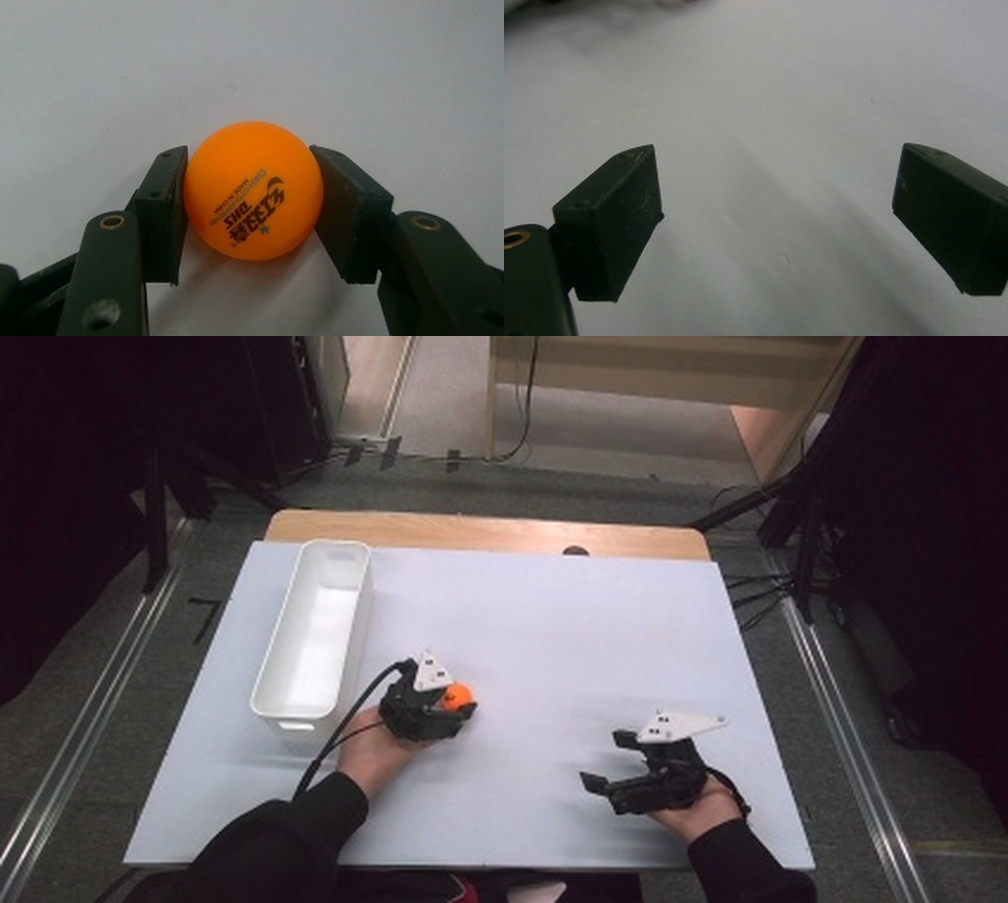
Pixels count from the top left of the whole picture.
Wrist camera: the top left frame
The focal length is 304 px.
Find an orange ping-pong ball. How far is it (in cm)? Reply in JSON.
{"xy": [252, 191], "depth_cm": 6.2}
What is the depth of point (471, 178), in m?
0.113
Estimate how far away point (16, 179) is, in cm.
11.5
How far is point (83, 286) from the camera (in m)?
0.052
